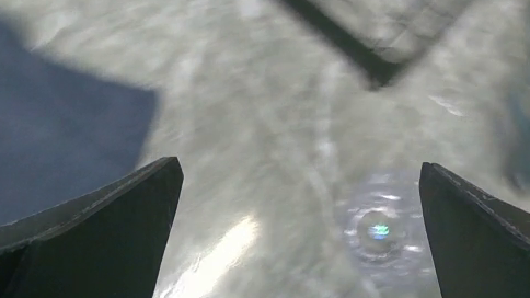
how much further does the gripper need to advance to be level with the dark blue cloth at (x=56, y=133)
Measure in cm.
About 15.7 centimeters.
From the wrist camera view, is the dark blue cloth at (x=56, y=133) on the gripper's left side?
Yes.
